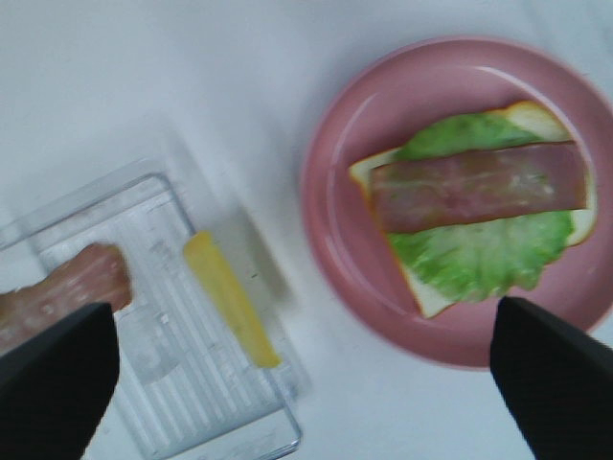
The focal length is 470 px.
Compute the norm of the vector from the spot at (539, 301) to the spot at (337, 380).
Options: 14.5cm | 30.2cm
14.5cm
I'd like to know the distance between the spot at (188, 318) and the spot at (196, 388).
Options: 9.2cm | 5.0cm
5.0cm
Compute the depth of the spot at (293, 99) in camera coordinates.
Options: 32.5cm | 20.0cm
32.5cm
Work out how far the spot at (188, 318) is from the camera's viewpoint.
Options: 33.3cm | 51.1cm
33.3cm
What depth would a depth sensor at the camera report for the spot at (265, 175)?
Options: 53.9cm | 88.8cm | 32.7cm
32.7cm
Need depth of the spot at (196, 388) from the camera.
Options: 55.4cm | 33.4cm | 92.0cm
33.4cm
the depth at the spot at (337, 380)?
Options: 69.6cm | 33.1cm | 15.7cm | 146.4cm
33.1cm
